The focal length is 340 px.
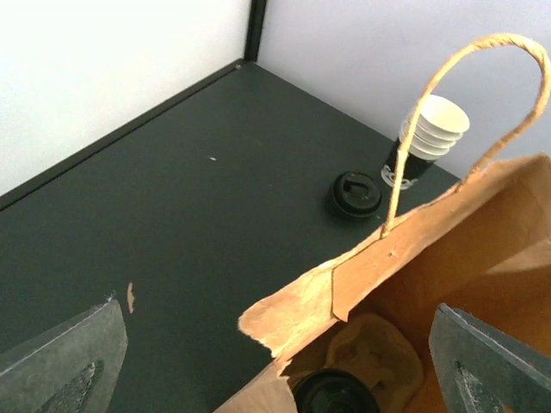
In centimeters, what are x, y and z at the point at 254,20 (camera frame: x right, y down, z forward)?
(-5.1, -43.2, 76.8)

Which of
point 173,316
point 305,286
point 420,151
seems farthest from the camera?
point 420,151

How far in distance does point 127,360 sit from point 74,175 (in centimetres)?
30.0

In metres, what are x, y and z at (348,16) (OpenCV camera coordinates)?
(0.144, -0.387, 0.675)

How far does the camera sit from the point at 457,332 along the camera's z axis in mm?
81

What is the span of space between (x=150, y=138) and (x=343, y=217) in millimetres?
364

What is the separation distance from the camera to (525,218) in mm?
256

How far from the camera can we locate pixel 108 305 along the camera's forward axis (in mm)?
88

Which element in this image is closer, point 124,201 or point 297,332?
point 297,332

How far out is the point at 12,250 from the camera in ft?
1.42

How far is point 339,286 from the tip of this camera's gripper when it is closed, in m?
0.09

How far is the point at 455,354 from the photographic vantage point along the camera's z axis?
0.272 ft

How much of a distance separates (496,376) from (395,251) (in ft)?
0.46

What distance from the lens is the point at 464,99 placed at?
2.131 ft

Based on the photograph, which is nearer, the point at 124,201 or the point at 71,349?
the point at 71,349

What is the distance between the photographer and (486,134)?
26.23 inches

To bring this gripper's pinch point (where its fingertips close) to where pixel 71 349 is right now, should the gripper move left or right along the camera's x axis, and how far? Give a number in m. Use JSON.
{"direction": "left", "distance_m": 0.045}

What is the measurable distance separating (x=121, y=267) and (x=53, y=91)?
0.857ft

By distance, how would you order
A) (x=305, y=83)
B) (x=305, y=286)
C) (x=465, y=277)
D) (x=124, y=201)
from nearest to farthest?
(x=305, y=286) → (x=465, y=277) → (x=124, y=201) → (x=305, y=83)

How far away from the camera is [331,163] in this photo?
0.64 metres

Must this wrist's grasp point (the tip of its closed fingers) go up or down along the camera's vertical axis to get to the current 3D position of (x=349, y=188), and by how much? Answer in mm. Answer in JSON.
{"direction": "up", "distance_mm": 66}

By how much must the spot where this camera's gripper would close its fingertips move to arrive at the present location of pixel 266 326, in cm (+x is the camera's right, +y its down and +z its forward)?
(-0.5, 1.9, 5.2)

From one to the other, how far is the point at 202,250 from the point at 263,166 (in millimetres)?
201

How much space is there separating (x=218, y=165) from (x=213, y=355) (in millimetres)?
312

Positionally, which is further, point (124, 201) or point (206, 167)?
point (206, 167)

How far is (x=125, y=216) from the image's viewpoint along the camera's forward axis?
0.49 metres

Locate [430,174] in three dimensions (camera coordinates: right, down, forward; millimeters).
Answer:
(311, -70, 683)
